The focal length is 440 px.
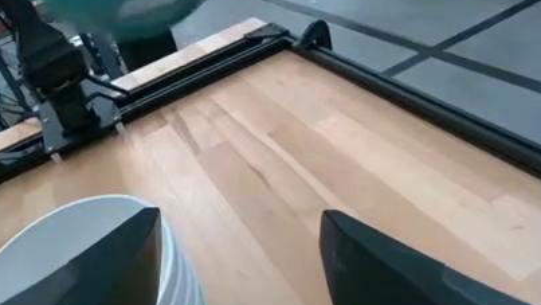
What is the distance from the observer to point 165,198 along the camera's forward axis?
0.505 metres

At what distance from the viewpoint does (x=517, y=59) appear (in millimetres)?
2284

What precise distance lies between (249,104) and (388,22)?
252.9 centimetres

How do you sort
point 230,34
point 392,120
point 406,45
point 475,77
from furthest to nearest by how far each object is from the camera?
point 406,45 → point 475,77 → point 230,34 → point 392,120

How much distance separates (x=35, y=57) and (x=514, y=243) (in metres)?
0.580

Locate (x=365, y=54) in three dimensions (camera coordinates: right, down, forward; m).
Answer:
(0.548, -0.578, 2.658)

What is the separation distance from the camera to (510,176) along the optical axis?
1.408 feet

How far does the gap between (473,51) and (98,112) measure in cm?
225.1

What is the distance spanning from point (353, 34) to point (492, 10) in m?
0.782

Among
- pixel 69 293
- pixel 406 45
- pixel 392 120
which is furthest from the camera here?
pixel 406 45

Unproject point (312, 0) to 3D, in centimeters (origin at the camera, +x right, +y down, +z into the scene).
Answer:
(31.5, -120.3, 351.4)

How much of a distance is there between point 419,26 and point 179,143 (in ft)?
8.338

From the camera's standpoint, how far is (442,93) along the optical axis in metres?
2.190

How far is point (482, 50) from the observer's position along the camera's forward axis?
2418 mm

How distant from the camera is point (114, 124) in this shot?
2.101 feet

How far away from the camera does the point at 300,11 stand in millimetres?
3407

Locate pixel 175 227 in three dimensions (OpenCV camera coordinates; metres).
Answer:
(-0.105, 0.082, 0.461)

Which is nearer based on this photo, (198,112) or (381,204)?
(381,204)

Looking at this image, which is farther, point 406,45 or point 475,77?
point 406,45

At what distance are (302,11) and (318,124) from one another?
3.024 m

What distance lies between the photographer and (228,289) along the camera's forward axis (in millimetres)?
386

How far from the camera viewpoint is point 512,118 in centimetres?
194.2

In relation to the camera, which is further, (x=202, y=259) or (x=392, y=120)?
(x=392, y=120)
